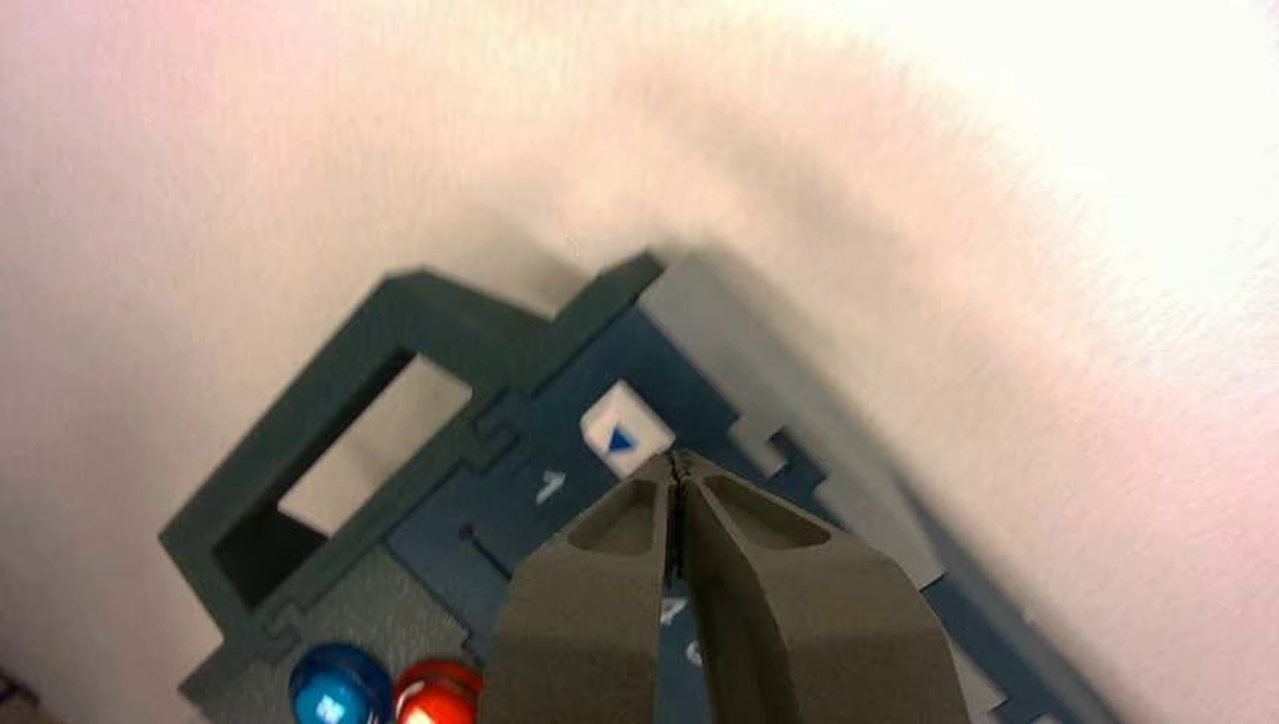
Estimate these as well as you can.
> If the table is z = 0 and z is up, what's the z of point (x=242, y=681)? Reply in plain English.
Its height is 87 mm.
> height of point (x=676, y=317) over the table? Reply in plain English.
Its height is 87 mm.
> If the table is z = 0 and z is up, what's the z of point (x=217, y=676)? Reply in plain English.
Its height is 87 mm.
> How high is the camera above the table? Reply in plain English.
It's 235 mm up.
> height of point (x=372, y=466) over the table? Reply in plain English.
It's 0 mm up.
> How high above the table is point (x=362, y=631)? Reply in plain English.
Its height is 87 mm.
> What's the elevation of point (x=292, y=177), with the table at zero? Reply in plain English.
It's 0 mm up.
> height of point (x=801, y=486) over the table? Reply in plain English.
Its height is 87 mm.
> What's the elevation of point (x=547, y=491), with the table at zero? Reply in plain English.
It's 87 mm up.
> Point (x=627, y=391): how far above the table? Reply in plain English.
It's 88 mm up.
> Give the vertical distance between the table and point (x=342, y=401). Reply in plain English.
Its height is 87 mm.
